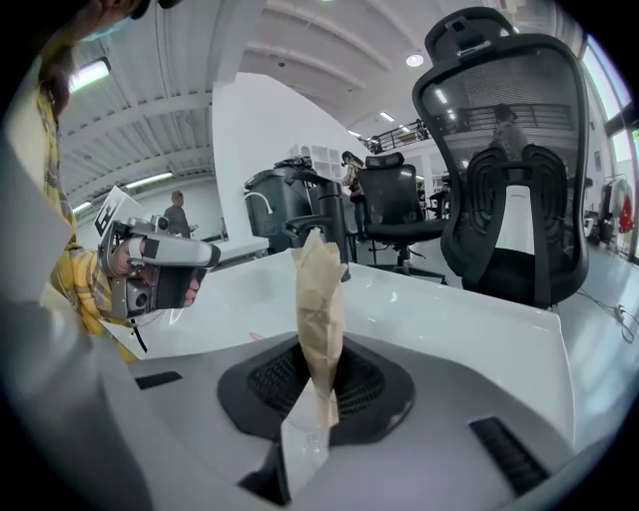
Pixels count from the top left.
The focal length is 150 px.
**The crumpled brown paper wrapper at <319, 298> is how far from the camera? Roughly is fine. Reply in plain English.**
The depth of the crumpled brown paper wrapper at <319, 298> is 7 centimeters.

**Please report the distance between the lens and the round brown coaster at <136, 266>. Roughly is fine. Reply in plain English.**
I don't see any round brown coaster in this image.

